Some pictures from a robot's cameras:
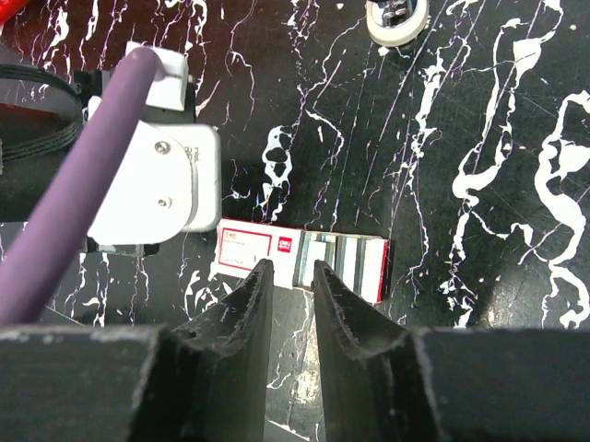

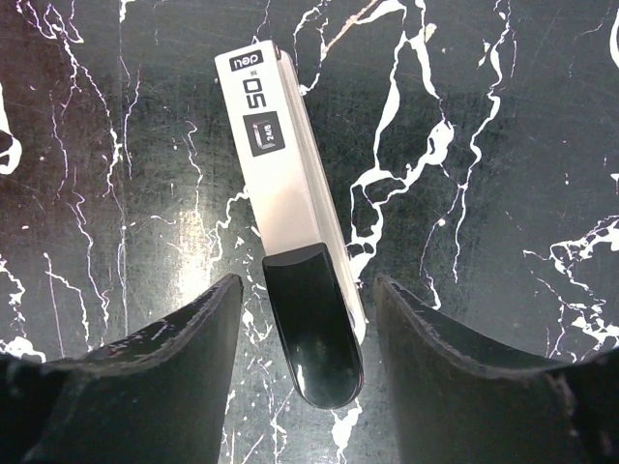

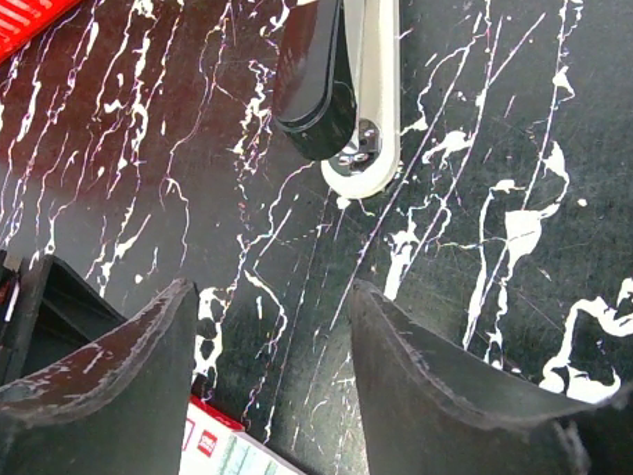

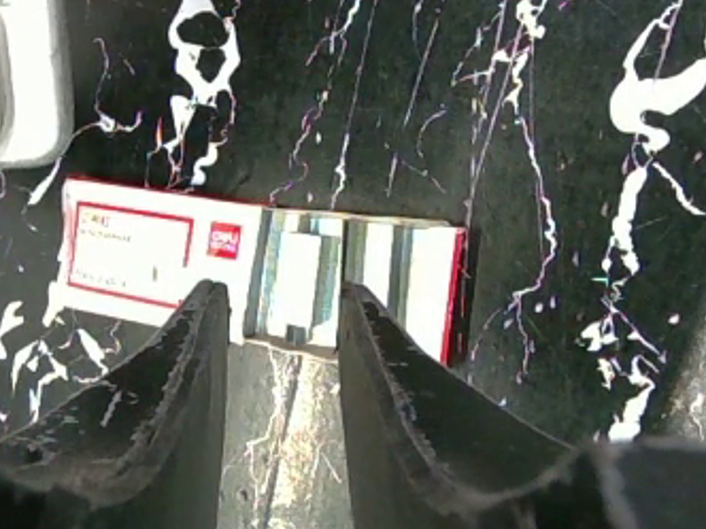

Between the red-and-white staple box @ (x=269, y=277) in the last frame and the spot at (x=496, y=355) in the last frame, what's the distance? 0.064 m.
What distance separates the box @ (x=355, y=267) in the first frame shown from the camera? 0.219 m.
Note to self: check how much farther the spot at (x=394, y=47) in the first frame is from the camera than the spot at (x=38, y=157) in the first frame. 0.064 m.
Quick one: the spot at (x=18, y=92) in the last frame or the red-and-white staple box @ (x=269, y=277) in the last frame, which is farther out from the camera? The red-and-white staple box @ (x=269, y=277) in the last frame.
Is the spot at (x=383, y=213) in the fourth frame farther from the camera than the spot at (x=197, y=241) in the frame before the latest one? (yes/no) No.
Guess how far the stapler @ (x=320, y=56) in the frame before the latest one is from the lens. 0.207 m.
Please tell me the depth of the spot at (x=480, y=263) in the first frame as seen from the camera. 0.197 m.
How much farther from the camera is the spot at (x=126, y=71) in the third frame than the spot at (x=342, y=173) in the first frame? 0.132 m.
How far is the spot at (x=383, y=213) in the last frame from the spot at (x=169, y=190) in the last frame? 0.066 m.
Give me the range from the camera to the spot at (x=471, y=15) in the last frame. 0.221 m.
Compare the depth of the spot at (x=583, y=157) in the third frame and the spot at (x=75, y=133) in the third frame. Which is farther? The spot at (x=75, y=133) in the third frame.
